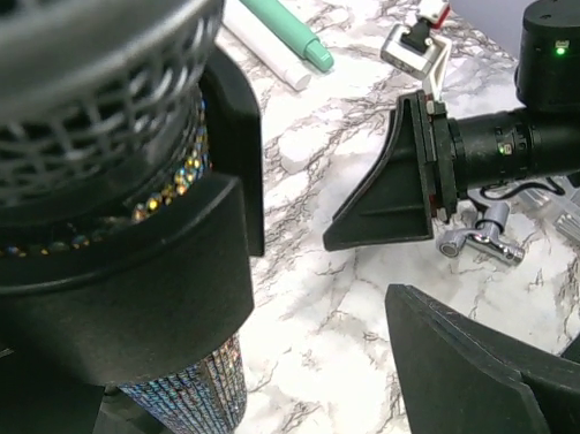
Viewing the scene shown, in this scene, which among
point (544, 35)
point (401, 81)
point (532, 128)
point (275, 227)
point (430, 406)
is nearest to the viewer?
point (430, 406)

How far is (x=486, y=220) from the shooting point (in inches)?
18.61

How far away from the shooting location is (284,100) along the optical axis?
1.804ft

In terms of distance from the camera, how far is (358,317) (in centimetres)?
41.0

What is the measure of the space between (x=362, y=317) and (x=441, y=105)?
19.4cm

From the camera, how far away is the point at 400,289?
0.452ft

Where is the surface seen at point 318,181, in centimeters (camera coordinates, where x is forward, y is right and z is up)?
(48.9, 3.1, 3.8)

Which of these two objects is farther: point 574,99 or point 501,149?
point 501,149

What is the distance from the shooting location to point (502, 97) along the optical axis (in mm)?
623

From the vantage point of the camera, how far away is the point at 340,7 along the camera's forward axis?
2.223ft

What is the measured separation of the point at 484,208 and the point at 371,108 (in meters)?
0.184

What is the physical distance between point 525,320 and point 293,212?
0.820ft

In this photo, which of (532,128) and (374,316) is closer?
(532,128)

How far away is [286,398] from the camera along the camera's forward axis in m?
0.359

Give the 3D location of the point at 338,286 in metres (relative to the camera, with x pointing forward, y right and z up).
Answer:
(0.425, 0.045, -0.065)

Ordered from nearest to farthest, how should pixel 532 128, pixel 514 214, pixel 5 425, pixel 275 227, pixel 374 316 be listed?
pixel 5 425, pixel 532 128, pixel 374 316, pixel 275 227, pixel 514 214

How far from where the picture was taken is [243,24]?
57.3 cm

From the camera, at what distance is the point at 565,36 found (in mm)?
281

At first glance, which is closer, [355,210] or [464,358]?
[464,358]

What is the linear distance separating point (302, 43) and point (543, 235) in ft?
1.185

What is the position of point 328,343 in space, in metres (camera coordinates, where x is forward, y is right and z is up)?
(0.392, 0.033, -0.111)

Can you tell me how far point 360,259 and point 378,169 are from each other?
14.4cm

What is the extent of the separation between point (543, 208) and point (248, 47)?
1.324 feet
